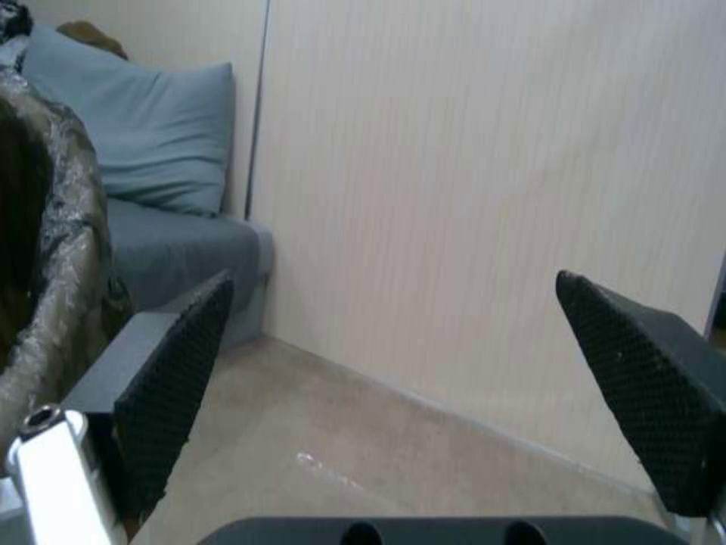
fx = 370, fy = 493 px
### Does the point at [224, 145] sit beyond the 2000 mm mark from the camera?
nope

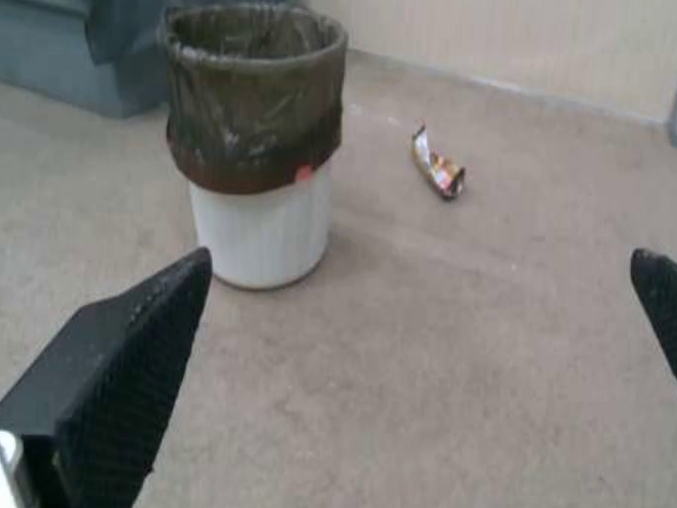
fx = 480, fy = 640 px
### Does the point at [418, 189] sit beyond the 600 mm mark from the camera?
yep

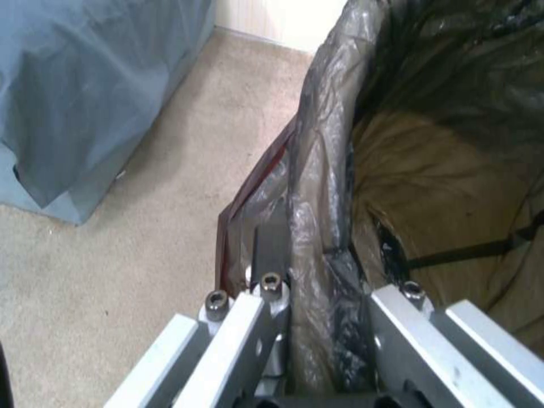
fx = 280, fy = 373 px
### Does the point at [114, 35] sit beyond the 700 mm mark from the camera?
nope

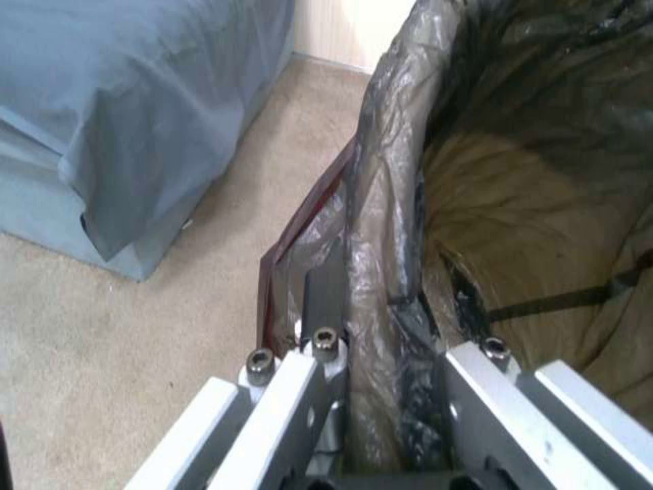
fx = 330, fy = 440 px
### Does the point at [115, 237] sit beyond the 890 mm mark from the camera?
nope

